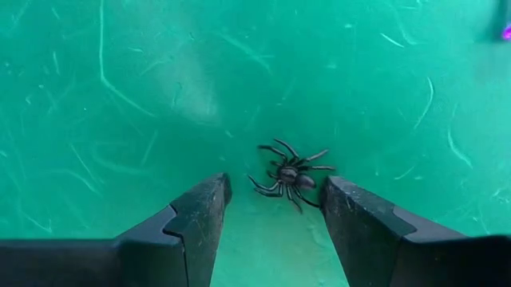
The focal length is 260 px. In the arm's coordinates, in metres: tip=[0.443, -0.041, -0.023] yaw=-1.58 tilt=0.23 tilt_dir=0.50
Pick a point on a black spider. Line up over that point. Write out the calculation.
Black spider: at (289, 177)
Where the gripper would land: (279, 186)
Offset right in the picture: about 0.004 m
Offset up in the picture: about 0.007 m
Picture right, in the arm's axes = (cos(yaw), sin(yaw)) = (cos(-1.58), sin(-1.58)) = (-0.009, -1.000)
Picture up, in the arm's axes = (-sin(yaw), cos(yaw)) = (1.000, -0.009)
Move = offset right * picture right + offset up * picture up = 0.004 * (-0.009, -1.000) + 0.007 * (1.000, -0.009) = (0.007, -0.004) m
Target = tip + move = (0.443, -0.041) + (0.007, -0.004) = (0.450, -0.045) m
Distance to move = sqrt(0.007^2 + (-0.004)^2) = 0.008 m
Lined up before the move (within 0.02 m)? 0.008 < 0.02, so yes
